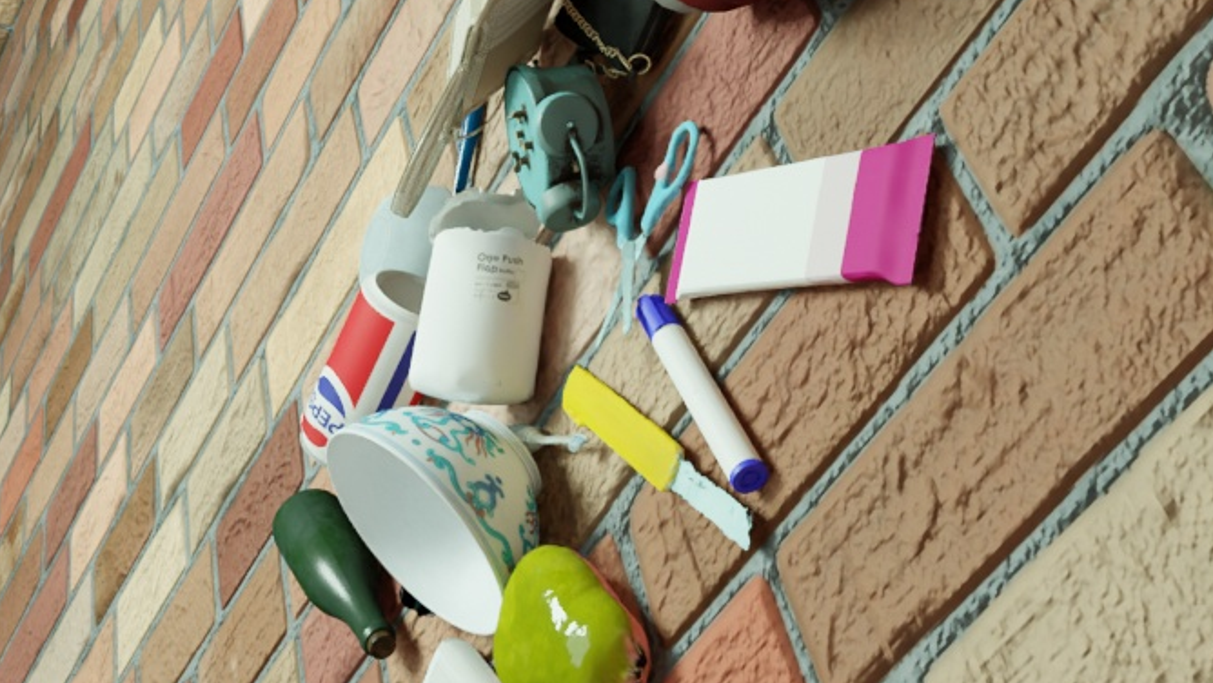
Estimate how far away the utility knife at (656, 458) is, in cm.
87.3
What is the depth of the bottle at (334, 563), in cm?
112.3
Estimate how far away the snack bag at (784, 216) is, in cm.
81.4
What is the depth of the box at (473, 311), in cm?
102.7
